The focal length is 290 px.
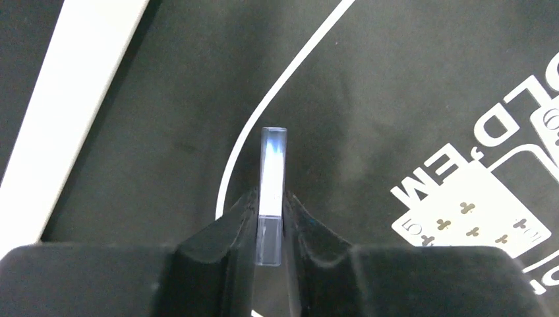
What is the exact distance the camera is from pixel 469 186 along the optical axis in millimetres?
170

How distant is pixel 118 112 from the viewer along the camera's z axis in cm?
15.1

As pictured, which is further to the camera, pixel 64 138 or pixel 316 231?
pixel 64 138

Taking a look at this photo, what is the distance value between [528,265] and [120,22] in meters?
0.289

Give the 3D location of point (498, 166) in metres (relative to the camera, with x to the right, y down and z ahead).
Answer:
(0.130, 0.003, 0.164)

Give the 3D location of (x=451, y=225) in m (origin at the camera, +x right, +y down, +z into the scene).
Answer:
(0.115, 0.042, 0.183)

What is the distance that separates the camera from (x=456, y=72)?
0.462 ft

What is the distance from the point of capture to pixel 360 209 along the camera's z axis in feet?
0.584

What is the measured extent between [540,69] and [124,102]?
211mm

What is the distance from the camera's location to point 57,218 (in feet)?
0.603

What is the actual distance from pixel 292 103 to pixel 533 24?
117mm

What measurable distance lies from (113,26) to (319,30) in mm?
92

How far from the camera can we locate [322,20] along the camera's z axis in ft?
0.429

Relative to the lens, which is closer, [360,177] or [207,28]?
[207,28]

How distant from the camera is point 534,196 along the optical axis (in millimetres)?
173

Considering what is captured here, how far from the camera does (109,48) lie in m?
0.127

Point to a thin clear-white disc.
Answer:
(273, 164)

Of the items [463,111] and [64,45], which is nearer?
[64,45]
